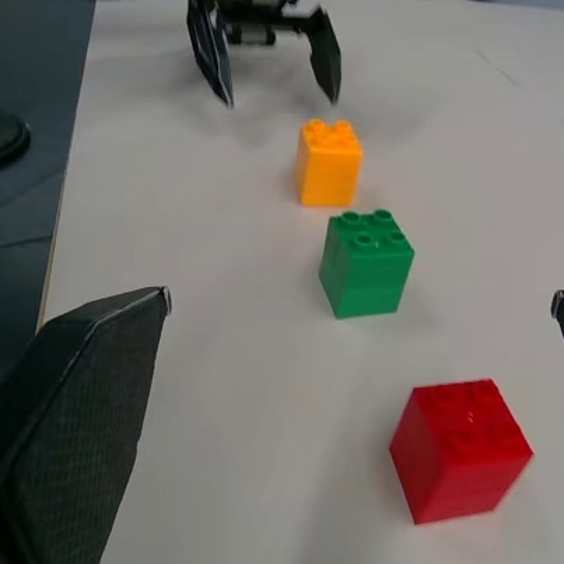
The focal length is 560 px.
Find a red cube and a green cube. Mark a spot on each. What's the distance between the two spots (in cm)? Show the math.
Red cube: pixel (458, 448), depth ≈ 16.3 cm
Green cube: pixel (365, 259), depth ≈ 23.2 cm
Offset across the image ≈ 6.1 cm
Depth offset = 23.2 - 16.3 = 6.9 cm
Straight-line distance = √(offset across the image² + depth offset²) = √(6.1² + 6.9²) = 9.2 cm
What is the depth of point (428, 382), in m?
0.232
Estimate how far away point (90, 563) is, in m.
0.067
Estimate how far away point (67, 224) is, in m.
0.274
